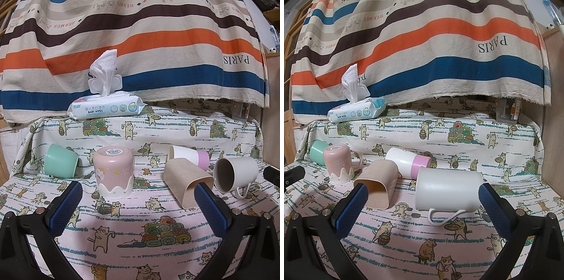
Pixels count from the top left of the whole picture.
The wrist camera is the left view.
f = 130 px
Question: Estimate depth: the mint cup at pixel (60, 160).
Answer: 11.9 inches

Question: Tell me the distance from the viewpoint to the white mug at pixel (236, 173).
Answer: 8.5 inches

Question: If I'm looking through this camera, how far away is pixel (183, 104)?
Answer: 20.9 inches

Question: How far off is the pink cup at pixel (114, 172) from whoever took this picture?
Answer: 9.2 inches

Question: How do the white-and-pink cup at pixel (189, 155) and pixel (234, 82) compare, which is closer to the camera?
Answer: the white-and-pink cup at pixel (189, 155)

